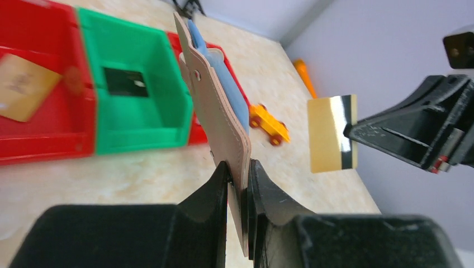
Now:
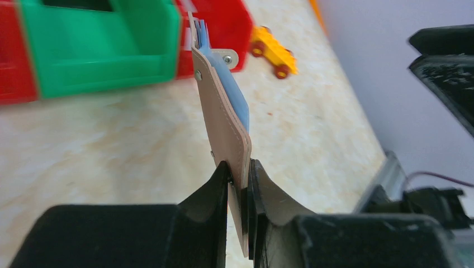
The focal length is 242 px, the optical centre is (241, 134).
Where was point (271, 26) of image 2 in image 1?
[268, 104]
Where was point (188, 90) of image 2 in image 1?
[194, 154]
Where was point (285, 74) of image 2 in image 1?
[278, 142]
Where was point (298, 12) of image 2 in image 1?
[293, 91]
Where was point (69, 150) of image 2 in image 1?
[103, 195]
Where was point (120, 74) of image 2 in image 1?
[146, 141]
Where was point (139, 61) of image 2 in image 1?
[161, 132]
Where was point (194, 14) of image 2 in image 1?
hidden
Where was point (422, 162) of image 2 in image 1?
hidden
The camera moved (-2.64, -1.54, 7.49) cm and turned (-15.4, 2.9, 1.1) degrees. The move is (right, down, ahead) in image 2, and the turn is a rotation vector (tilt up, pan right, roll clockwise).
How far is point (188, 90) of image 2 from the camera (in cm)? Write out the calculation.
Same point in image 1: (194, 154)
Lens distortion: small
Without the rotation = (194, 154) rotated by (15.4, -2.9, -1.1) degrees = (180, 89)
Shift in x = 180 − 188 = -8 px, too small to triangulate
Depth by eye ≈ 31.1 cm
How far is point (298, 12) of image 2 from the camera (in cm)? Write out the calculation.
Same point in image 1: (293, 91)
Lens distortion: small
Without the rotation = (293, 91) rotated by (15.4, -2.9, -1.1) degrees = (283, 19)
Shift in x = 283 − 298 = -15 px
Pixels from centre = 283 − 241 = 42 px
Depth = (focal length × move right − pixels from centre × move ahead) / shift = (242 × (-2.64) − 42 × 7.49) / (-15) = (-638.88 − 314.58) / (-15) = -953.46 / (-15) = 63.6 cm
